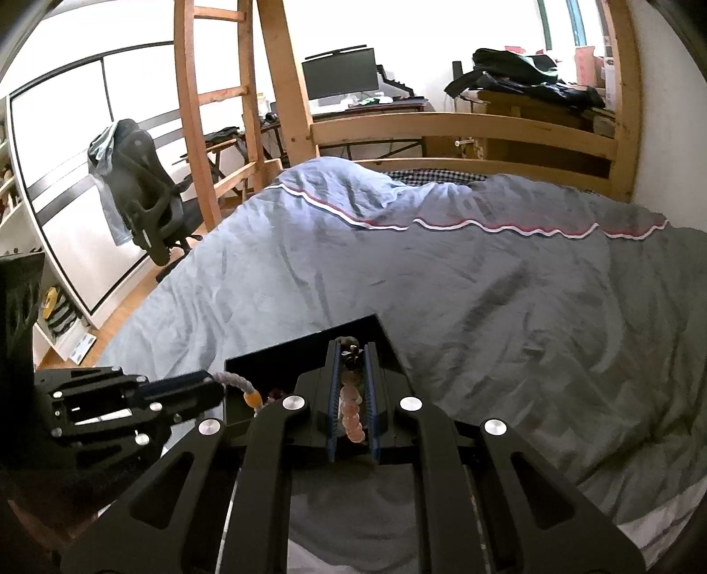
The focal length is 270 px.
Operator: How much further away from here is the point at (x=480, y=282) than the point at (x=328, y=417)?
a) 15 centimeters b) 27 centimeters
Robot: b) 27 centimeters
Operator: Tell me how far it is between the point at (x=480, y=282) and the point at (x=480, y=346).
a) 17 centimeters b) 7 centimeters c) 10 centimeters d) 27 centimeters
Robot: c) 10 centimeters
Operator: Estimate the true distance between the point at (x=328, y=417) and the point at (x=476, y=343).
a) 17 centimeters b) 26 centimeters
Robot: b) 26 centimeters
Operator: Depth of the point at (x=251, y=164) minus depth of the point at (x=480, y=346)?
a) 77 centimeters b) 117 centimeters c) 51 centimeters d) 178 centimeters
Robot: c) 51 centimeters
Operator: Estimate the distance that separates the point at (x=359, y=141) and the point at (x=251, y=164).
a) 248 centimeters b) 124 centimeters c) 62 centimeters
Robot: b) 124 centimeters
Operator: Estimate the distance between the camera and the point at (x=458, y=300).
a) 66 centimeters b) 17 centimeters c) 33 centimeters d) 131 centimeters
Robot: c) 33 centimeters
Operator: What's the depth of the point at (x=359, y=141) in this frame?
a) 124 centimeters b) 178 centimeters
Robot: b) 178 centimeters
